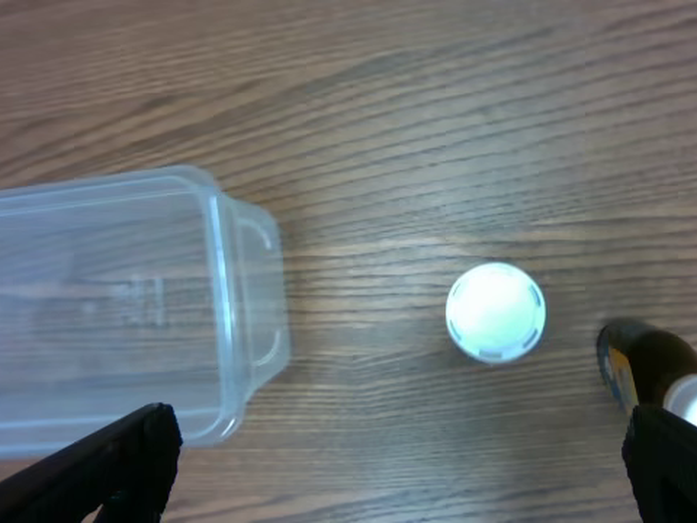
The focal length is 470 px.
How far do I shift left or right to line up with the container located at (111,302)?
[A] right by 21 cm
[B] left by 21 cm
[B] left by 21 cm

Robot, how far forward along the approach axis is the container located at (111,302) from your fingertips?
[A] 38 cm
[B] 114 cm
[C] 22 cm
[D] 66 cm
[C] 22 cm

